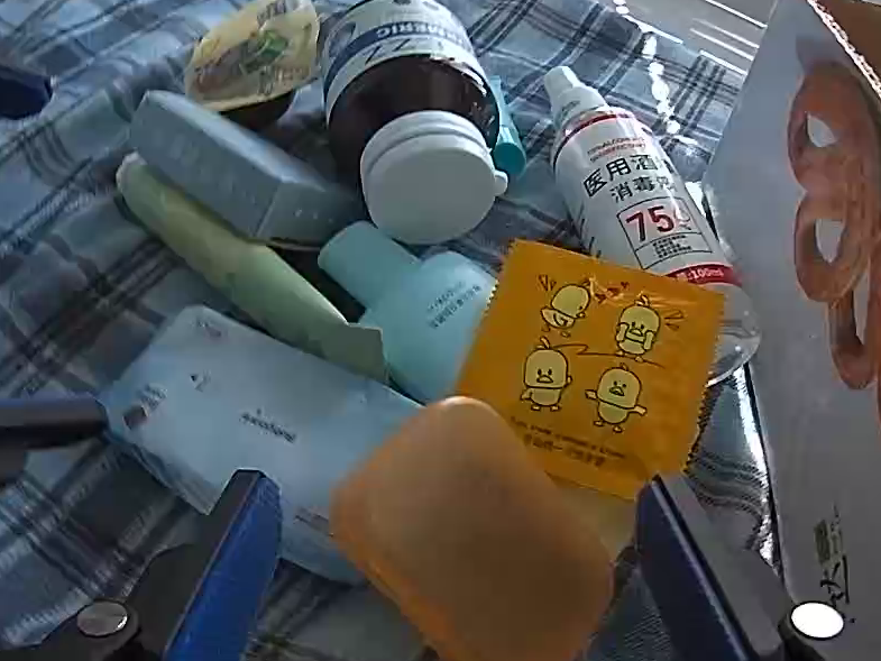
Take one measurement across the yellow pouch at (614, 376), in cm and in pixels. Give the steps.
Actual size ≈ 5.7 cm
Endpoints: (479, 331), (700, 405)
Apparent size = √((700 - 479)² + (405 - 331)²) = 233 px
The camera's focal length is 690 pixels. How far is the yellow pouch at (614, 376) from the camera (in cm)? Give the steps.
Depth = focal length · actual size / apparent size = 690 · 5.7 / 233 = 16.9 cm
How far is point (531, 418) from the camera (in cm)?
16.0
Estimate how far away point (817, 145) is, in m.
0.170
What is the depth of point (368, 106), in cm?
19.8
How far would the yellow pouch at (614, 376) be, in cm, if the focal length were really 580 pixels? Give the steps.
Depth = focal length · actual size / apparent size = 580 · 5.7 / 233 = 14.2 cm
